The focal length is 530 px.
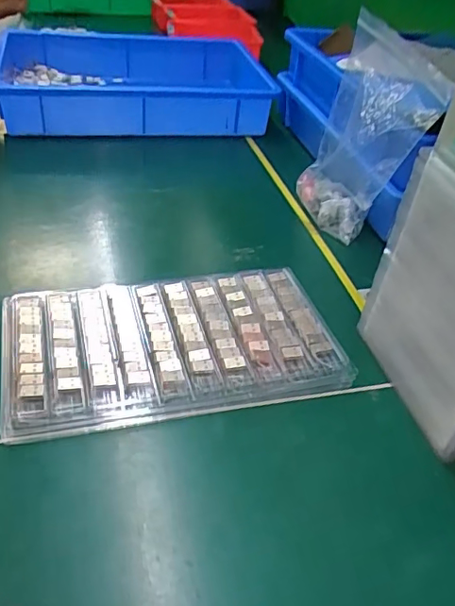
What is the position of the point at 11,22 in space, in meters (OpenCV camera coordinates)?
(-0.420, -0.546, 1.054)

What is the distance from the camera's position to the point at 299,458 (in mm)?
413

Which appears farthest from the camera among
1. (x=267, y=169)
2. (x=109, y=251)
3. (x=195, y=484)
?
(x=267, y=169)

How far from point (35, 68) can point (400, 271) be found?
813 mm

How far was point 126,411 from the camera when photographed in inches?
16.61

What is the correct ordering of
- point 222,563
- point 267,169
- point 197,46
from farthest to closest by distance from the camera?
point 197,46, point 267,169, point 222,563

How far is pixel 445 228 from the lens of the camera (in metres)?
0.47

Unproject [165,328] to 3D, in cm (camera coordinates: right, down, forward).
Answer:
(-5.7, 2.3, 49.4)

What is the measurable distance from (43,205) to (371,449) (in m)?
0.50

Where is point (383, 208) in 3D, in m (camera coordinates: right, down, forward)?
(0.183, -0.111, 0.630)

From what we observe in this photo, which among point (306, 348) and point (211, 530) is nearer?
point (211, 530)

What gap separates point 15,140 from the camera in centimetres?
80.9

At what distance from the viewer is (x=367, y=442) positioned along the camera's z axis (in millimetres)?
437

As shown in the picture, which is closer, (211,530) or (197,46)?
(211,530)

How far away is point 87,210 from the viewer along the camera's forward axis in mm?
685

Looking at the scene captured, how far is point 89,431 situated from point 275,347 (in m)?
0.18

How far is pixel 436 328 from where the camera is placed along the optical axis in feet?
1.71

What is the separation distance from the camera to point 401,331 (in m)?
0.53

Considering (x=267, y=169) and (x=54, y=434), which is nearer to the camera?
(x=54, y=434)

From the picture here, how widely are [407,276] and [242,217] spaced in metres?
0.27

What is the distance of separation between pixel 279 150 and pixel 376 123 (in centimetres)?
33.9

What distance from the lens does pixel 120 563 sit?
1.124 ft

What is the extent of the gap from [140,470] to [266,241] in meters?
0.35
